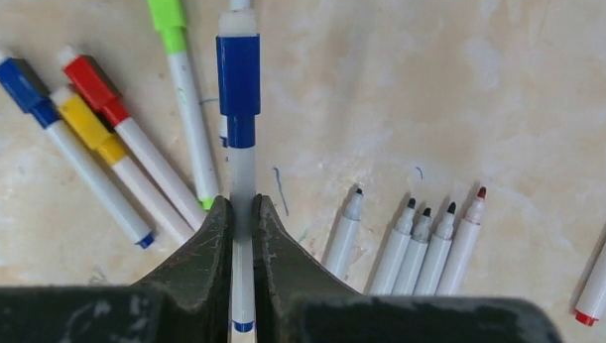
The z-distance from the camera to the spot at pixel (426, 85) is 20 cm.
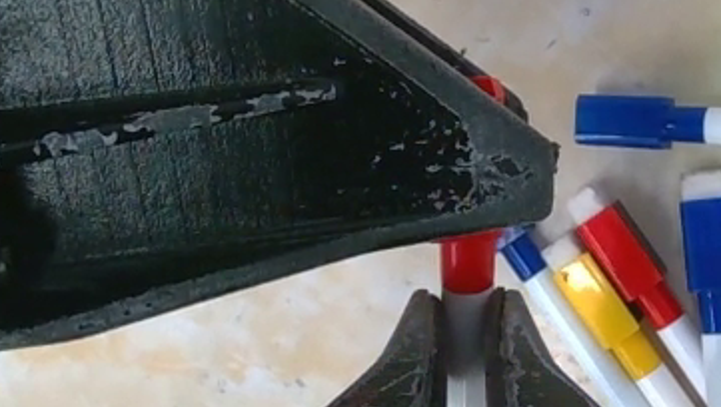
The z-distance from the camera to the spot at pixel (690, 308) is 21 cm.
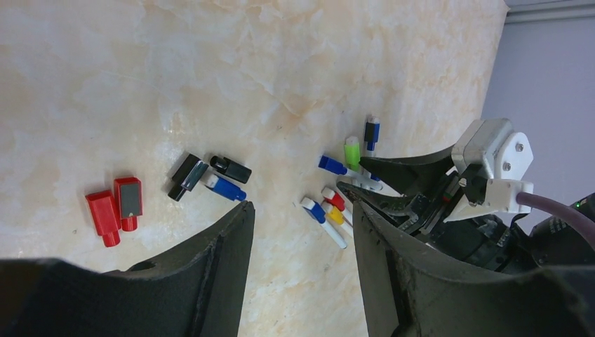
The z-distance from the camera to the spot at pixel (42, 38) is 15 cm.
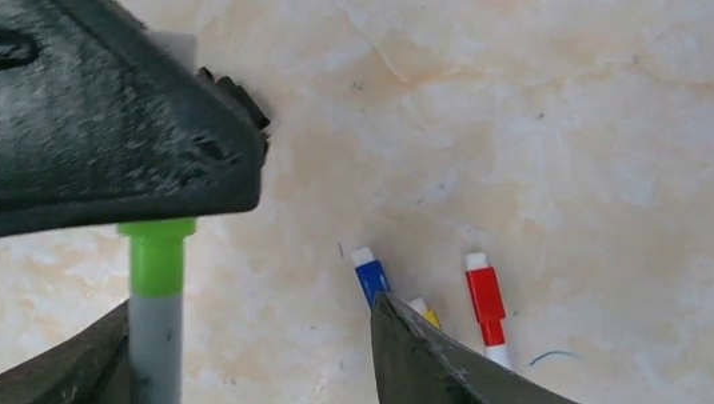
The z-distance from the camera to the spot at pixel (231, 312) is 29 cm.
